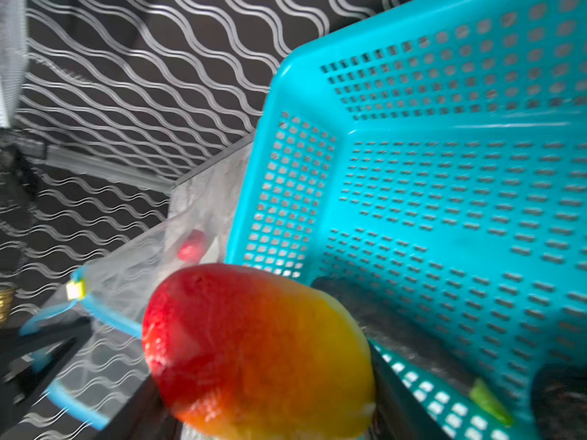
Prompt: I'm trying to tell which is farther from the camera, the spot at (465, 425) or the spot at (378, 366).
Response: the spot at (465, 425)

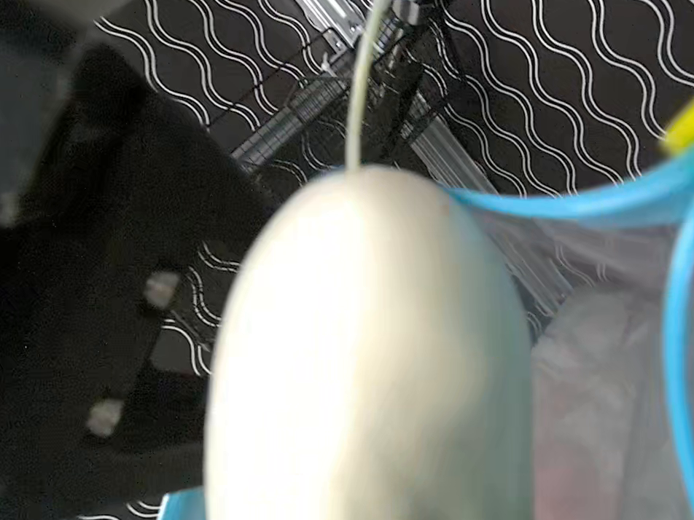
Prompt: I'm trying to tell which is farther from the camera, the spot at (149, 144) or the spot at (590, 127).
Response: the spot at (590, 127)

